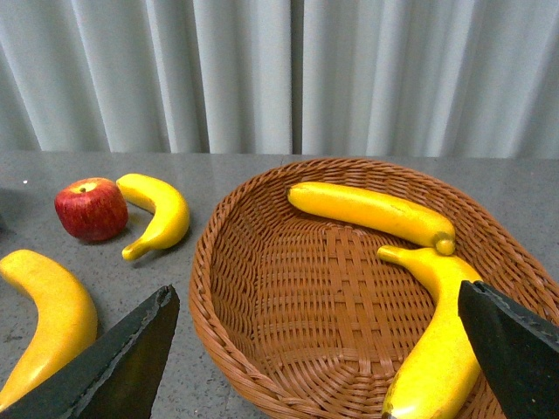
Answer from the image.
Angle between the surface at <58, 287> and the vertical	83°
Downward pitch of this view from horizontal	29°
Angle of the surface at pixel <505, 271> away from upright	19°
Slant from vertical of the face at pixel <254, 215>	23°
